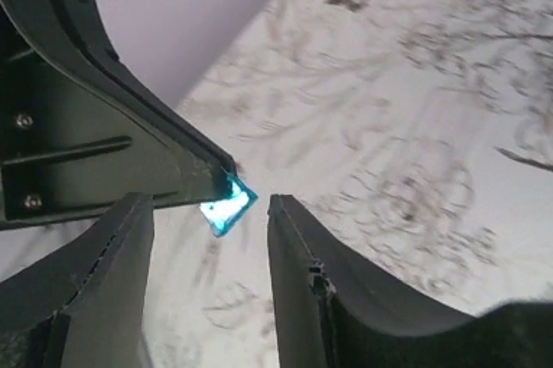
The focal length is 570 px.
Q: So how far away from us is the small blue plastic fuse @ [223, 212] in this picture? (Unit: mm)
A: 183
